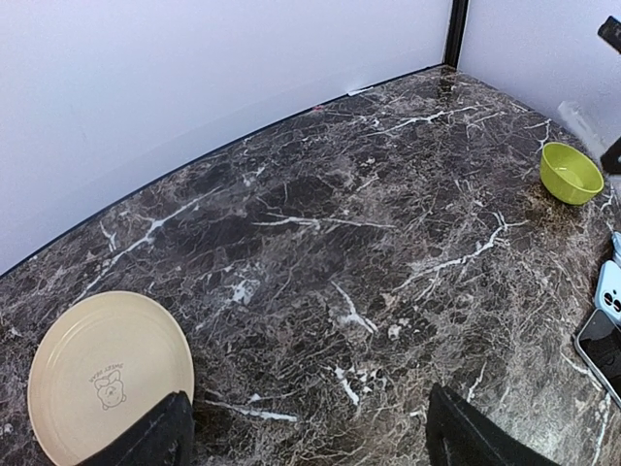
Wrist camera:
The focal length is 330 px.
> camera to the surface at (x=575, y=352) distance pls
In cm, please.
25.9 cm
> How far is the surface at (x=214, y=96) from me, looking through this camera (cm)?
46.9 cm
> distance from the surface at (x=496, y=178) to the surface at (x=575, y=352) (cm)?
27.4 cm
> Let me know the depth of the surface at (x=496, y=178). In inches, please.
17.1 in
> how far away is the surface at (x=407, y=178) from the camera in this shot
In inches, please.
17.3 in
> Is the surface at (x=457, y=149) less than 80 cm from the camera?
yes
